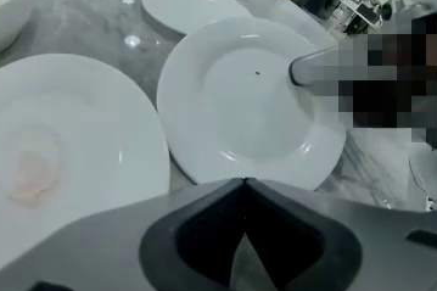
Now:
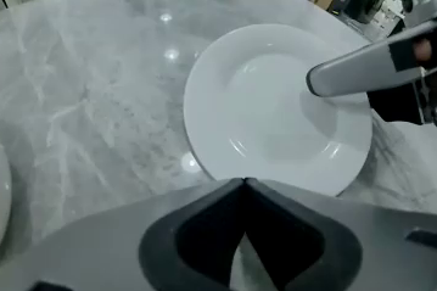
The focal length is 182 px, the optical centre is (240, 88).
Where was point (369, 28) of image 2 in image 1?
[328, 24]
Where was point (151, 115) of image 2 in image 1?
[122, 3]
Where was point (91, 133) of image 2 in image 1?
[84, 7]
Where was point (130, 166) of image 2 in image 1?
[107, 19]
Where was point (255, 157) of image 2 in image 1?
[182, 23]
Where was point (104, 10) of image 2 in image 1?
out of view
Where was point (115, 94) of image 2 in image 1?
out of view
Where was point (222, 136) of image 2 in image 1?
[163, 11]
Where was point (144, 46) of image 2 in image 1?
out of view
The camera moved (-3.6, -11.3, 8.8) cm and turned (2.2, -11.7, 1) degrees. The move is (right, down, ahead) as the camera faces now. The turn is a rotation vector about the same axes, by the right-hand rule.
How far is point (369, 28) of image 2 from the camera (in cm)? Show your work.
In image 1: (328, 24)
Lens distortion: too large to triangulate
Depth by eye ≈ 326.7 cm
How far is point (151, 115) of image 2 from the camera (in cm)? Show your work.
In image 1: (122, 3)
Lens distortion: too large to triangulate
Depth by eye ≈ 12.7 cm
